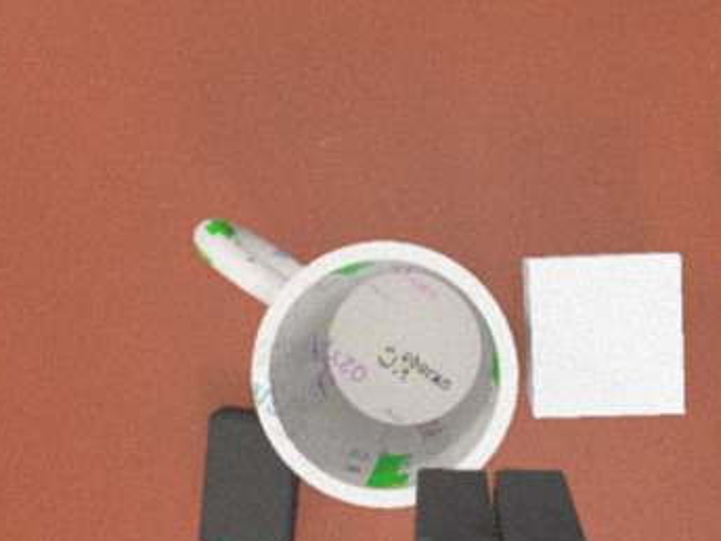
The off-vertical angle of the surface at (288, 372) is 3°.
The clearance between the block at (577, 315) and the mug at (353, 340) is 0.7 centimetres.
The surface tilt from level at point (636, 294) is 0°.
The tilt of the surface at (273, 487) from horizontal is 0°.
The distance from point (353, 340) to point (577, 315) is 8.2 centimetres.
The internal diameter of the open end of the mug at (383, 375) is 6.3 centimetres.
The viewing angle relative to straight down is 8°.
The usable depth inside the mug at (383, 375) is 6.6 centimetres.
